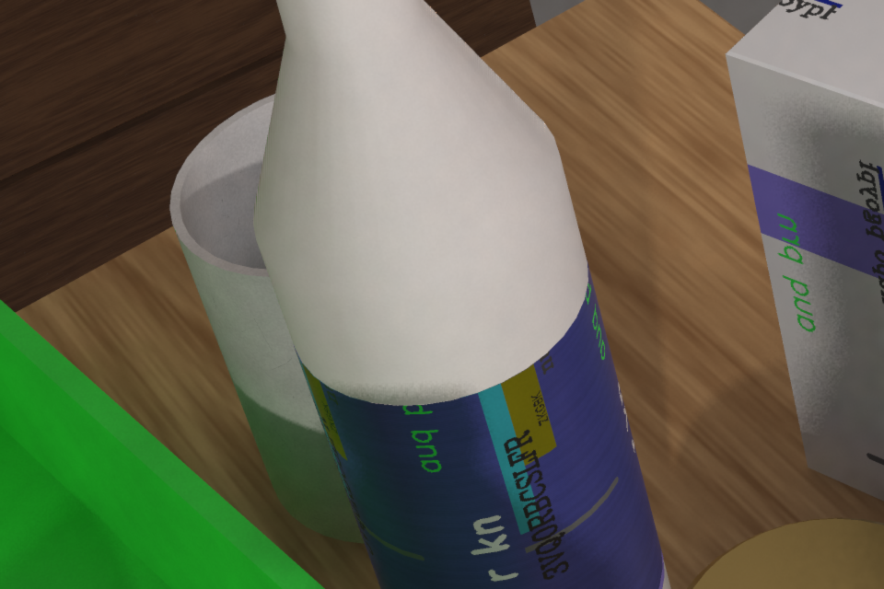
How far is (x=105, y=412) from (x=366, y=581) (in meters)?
0.096

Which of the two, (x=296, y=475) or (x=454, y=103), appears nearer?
(x=454, y=103)

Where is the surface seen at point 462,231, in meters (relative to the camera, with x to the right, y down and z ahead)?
(0.005, -0.015, 0.654)

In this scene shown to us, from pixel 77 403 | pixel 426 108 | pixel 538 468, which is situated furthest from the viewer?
pixel 77 403

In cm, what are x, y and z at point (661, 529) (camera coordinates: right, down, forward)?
(6.5, 6.9, 83.9)

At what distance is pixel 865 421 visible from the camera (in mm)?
806

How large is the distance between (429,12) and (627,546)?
0.166m

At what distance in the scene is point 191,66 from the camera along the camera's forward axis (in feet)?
5.647

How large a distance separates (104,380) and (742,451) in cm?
22.2

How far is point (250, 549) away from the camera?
76.4cm

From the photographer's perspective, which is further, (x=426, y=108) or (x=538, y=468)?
(x=538, y=468)

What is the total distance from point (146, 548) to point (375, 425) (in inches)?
7.39

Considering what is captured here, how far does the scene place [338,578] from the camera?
85.4cm

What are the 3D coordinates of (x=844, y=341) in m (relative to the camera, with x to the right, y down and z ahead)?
(0.112, 0.013, 0.787)

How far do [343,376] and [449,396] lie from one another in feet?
0.086

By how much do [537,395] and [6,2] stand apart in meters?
1.012

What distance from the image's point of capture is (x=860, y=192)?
0.739 meters

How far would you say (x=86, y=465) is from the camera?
86.2 centimetres

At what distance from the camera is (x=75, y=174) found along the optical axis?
1.739m

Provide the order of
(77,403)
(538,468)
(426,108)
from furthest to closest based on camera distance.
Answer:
(77,403), (538,468), (426,108)

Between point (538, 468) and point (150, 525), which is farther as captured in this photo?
point (150, 525)

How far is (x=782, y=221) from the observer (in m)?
0.771

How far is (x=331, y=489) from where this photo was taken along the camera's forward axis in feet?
2.782
